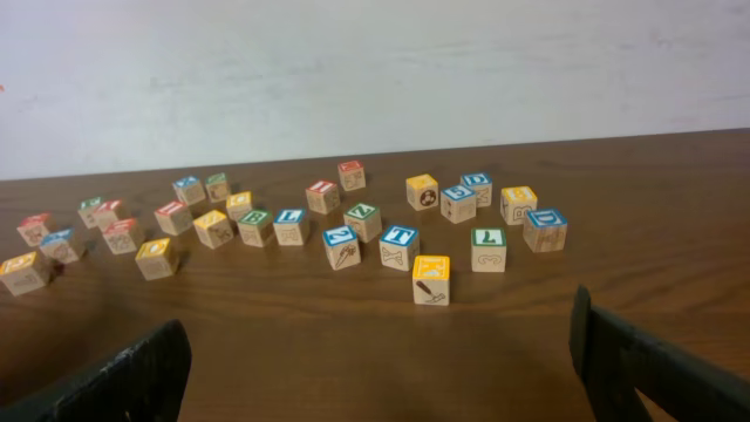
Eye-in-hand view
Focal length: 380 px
Does the yellow block at [430, 265] sit on the left-hand side of the gripper in this picture?
Answer:
no
Relative to my gripper, is the plain-faced block at [545, 224] on the left or the right?
Answer:
right
Work out how far left or right the green block at [256, 216] is from the claw.
Answer:
13.2 cm to the left
